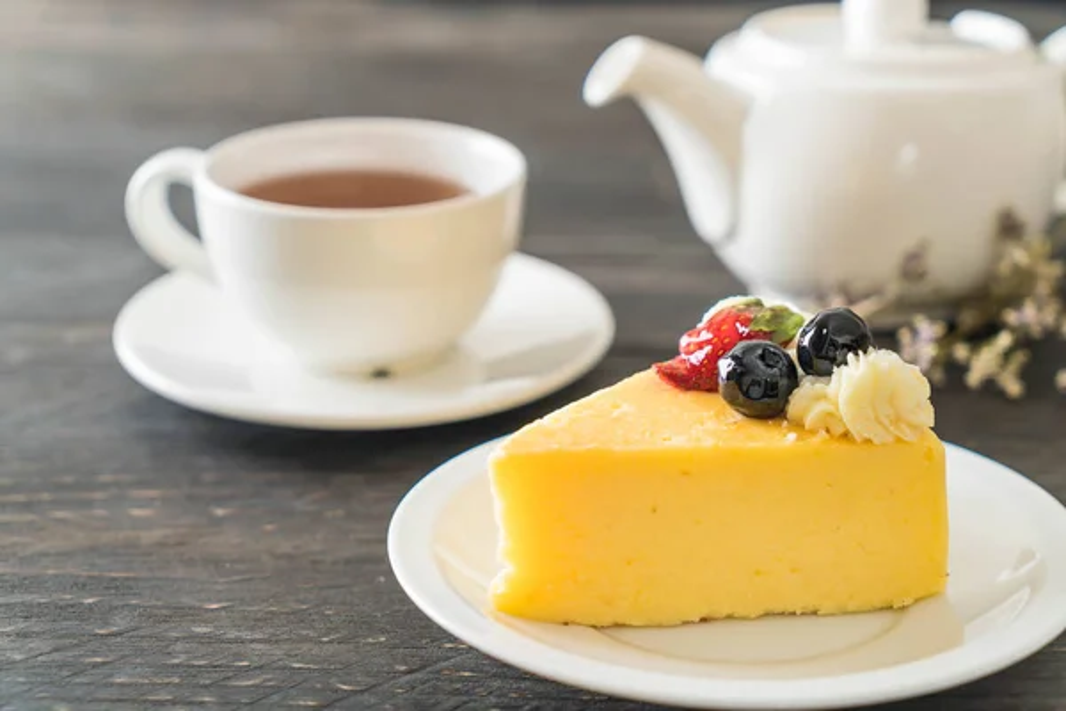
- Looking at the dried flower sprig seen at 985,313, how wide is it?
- Approx. 5.4cm
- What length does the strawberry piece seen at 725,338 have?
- Approx. 3.4cm
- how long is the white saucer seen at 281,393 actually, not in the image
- Approx. 14.0cm
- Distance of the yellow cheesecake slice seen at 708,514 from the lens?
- Approx. 52.9cm
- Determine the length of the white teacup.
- Approx. 10.9cm
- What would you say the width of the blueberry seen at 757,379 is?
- Approx. 1.7cm
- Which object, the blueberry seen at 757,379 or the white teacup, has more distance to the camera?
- The white teacup
